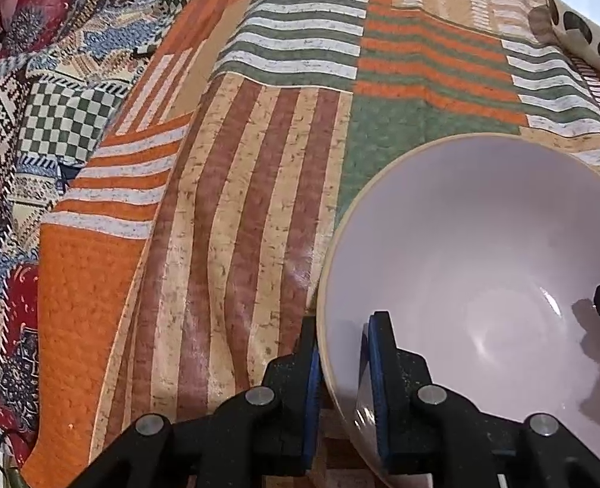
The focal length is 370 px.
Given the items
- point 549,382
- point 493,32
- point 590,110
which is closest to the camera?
point 549,382

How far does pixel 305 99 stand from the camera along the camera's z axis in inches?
7.82

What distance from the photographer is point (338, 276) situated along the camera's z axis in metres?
0.116

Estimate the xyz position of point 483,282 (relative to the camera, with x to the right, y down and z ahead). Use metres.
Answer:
(0.083, 0.018, 0.151)

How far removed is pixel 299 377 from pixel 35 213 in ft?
1.341

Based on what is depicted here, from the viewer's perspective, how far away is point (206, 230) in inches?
6.19

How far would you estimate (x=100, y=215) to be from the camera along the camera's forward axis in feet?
0.673

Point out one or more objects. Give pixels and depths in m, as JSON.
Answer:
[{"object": "large pink bowl", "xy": [491, 276], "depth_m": 0.152}, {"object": "patchwork cloth", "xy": [289, 133], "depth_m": 0.188}]

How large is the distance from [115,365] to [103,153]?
0.171 m

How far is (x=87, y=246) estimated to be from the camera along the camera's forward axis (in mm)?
191

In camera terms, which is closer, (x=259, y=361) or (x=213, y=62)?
(x=259, y=361)

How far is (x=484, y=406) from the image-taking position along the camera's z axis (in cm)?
12.9

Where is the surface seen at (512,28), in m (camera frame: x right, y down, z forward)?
(0.180, -0.190, 0.239)

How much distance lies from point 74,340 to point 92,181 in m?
0.117

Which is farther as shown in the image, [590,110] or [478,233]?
[590,110]

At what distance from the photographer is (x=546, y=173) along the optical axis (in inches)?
5.40

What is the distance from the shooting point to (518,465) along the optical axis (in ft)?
0.192

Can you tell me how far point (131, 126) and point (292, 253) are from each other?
19.5 centimetres
